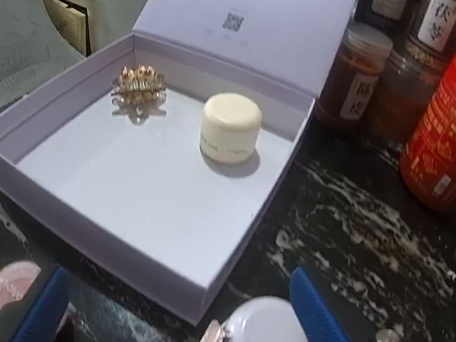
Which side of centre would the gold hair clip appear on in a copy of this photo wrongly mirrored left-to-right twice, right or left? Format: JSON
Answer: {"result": "left"}
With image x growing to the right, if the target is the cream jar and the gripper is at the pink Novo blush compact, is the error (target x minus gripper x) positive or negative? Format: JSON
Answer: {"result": "positive"}
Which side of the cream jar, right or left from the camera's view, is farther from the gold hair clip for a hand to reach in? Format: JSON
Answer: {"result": "right"}
